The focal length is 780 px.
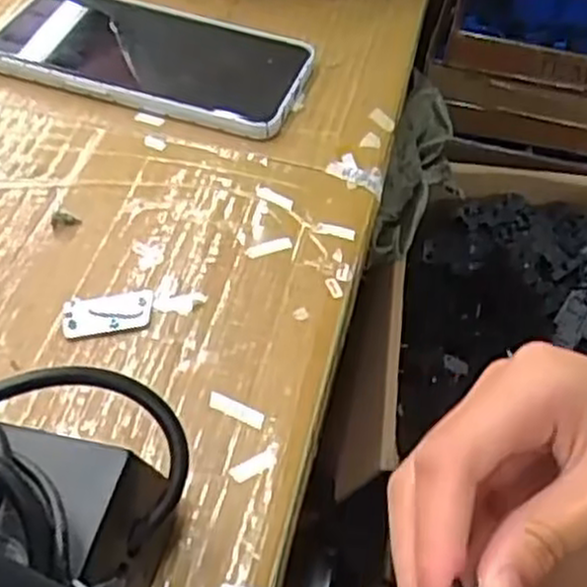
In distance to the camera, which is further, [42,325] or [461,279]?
[461,279]

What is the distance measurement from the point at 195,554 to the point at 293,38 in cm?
28.5

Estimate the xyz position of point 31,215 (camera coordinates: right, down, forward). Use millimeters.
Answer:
(-117, -36, 365)

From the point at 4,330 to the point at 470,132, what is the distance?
0.79 meters

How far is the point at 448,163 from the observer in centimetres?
94.3

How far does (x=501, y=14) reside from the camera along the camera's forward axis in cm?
88.8

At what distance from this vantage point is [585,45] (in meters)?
0.92

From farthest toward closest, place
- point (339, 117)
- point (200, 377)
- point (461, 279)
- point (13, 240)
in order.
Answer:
point (461, 279) > point (339, 117) > point (13, 240) > point (200, 377)

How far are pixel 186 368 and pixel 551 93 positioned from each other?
758 mm

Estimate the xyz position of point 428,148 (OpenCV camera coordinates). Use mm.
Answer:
(165, -178, 924)

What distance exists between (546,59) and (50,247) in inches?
28.43

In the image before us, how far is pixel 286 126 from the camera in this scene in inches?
16.10

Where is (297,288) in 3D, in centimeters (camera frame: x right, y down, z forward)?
(0.3, -0.3, 34.6)

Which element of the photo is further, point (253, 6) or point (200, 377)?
point (253, 6)

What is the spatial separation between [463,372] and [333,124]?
485 mm

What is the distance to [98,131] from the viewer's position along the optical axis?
401 mm

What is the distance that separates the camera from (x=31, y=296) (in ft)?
1.11

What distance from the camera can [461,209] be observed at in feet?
3.19

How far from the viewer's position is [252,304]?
1.112ft

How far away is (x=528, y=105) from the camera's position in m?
0.95

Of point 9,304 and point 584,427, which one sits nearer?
point 584,427

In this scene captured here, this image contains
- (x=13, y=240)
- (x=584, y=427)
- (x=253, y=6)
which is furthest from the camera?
(x=253, y=6)

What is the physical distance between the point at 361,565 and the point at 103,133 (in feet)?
2.10
